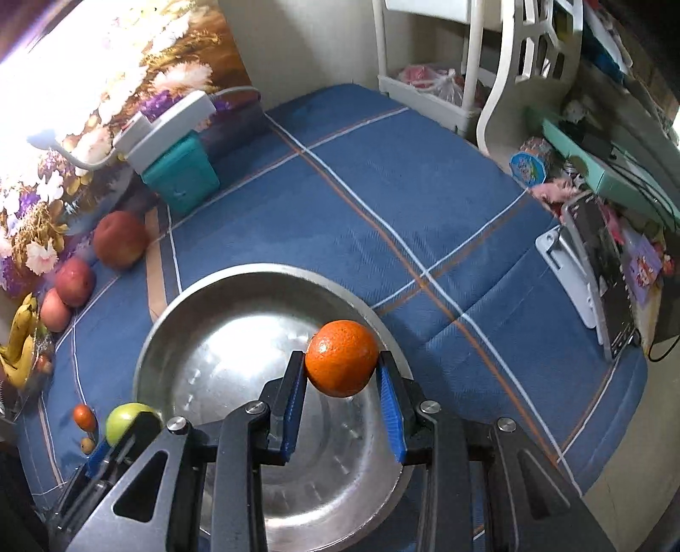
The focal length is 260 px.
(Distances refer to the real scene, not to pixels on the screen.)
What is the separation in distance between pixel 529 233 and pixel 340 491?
29.5cm

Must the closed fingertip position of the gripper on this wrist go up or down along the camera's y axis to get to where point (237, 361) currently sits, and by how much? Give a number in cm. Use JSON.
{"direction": "down", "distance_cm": 2.2}

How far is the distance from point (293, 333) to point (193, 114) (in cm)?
25.6

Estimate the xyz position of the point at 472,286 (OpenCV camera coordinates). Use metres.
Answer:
(0.114, -0.004, 0.202)

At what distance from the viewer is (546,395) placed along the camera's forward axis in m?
0.154

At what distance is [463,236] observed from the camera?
0.727 ft

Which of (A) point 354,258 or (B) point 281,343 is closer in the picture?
(B) point 281,343

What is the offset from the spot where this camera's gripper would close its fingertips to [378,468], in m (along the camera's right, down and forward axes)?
(0.026, 0.085, 0.019)

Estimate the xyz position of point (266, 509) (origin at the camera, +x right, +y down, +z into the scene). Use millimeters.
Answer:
(-58, 175, 149)

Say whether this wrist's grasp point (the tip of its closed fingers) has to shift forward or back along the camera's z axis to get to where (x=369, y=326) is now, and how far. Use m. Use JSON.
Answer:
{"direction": "forward", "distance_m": 0.041}

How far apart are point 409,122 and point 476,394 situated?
34.9 cm

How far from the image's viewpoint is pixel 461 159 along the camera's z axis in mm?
265

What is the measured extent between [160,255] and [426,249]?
291 mm

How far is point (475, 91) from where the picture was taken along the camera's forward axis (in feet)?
0.864

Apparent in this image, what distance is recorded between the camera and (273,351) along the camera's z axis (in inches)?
7.96

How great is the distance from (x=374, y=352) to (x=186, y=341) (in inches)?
7.09

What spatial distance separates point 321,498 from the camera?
5.93 inches

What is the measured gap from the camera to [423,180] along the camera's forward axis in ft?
0.834

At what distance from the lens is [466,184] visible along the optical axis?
0.247m

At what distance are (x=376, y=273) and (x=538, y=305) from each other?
0.155m

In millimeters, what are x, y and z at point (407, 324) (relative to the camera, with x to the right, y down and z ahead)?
(53, 25, 197)

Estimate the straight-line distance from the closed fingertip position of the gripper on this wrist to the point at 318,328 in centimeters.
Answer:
7.4

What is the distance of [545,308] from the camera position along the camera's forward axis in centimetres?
18.4

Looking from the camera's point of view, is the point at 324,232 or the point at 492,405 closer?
the point at 492,405
